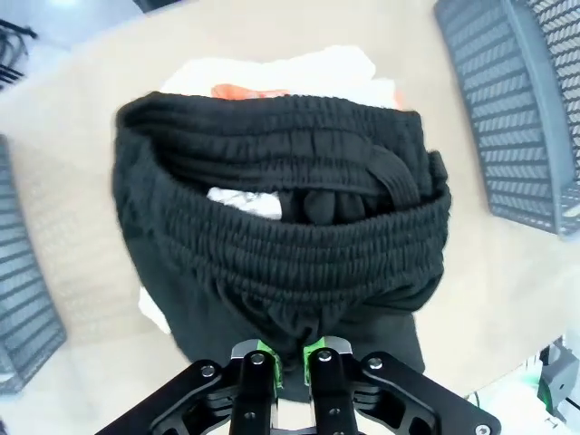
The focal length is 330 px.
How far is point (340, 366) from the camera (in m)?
0.10
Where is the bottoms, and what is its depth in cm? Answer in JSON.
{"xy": [290, 246], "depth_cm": 10.5}
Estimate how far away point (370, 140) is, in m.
0.11
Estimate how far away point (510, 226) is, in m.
0.36
